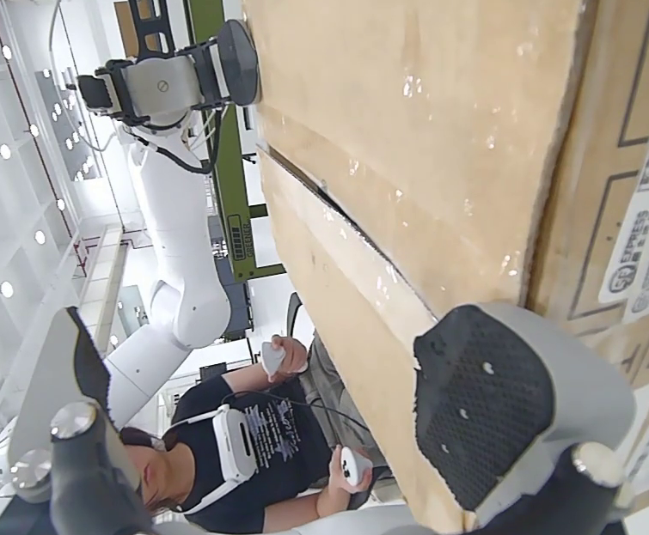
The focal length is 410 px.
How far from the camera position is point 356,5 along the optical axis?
12.9cm

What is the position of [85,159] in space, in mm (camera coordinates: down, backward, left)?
(-1728, -6340, 3852)

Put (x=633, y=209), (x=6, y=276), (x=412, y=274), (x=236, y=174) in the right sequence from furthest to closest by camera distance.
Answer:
(x=6, y=276)
(x=236, y=174)
(x=412, y=274)
(x=633, y=209)

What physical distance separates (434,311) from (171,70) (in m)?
0.306

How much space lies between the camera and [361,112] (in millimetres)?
144

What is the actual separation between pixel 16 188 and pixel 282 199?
7.221 metres

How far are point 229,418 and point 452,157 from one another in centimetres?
88.7

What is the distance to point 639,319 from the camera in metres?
0.098

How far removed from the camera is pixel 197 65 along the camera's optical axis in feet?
1.084

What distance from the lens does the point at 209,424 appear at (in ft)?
2.966

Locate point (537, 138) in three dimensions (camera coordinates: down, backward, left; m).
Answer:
(-0.024, -0.075, -0.038)

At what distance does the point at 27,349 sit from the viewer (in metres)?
5.213

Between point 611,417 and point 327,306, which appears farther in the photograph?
point 327,306

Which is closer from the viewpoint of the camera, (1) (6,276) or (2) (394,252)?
(2) (394,252)

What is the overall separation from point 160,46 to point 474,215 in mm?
421

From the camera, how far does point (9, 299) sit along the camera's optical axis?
516.9 cm

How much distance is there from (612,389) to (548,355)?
0.047ft

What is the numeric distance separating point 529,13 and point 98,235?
24.834ft

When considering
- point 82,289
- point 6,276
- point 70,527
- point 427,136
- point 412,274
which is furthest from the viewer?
point 82,289

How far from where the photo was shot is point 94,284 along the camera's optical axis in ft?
20.200

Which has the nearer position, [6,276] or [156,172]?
[156,172]

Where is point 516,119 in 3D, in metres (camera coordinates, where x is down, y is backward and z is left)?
(-0.027, -0.077, -0.035)

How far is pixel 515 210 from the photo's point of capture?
85mm
